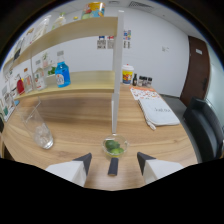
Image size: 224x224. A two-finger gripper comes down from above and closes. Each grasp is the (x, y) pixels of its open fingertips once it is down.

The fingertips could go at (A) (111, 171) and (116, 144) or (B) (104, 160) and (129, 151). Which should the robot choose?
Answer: B

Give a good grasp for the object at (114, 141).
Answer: [[98, 156], [129, 156]]

